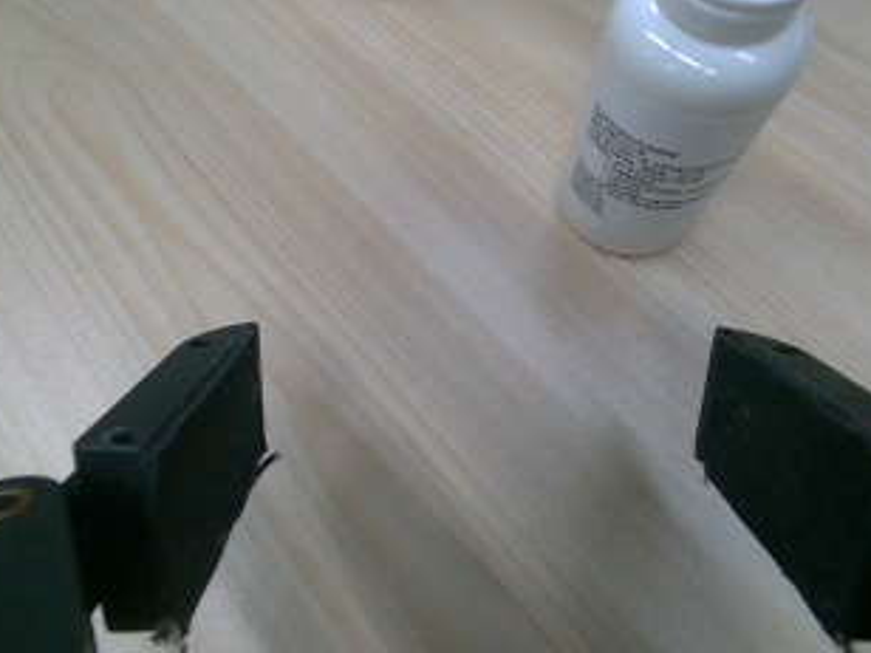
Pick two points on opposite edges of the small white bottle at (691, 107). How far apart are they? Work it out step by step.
Real size ≈ 2.7 cm
Edges: (595, 82), (762, 126)
Size in the image = √((762 - 595)² + (126 - 82)²) = 173 px
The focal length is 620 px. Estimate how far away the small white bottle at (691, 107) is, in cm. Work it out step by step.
Depth = focal length × real size / size in the image = 620 × 2.7 / 173 = 9.7 cm
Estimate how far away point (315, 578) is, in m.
0.11
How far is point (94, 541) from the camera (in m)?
0.06
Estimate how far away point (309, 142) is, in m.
0.15
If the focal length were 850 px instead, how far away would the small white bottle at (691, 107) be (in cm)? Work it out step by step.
Depth = focal length × real size / size in the image = 850 × 2.7 / 173 = 13.3 cm
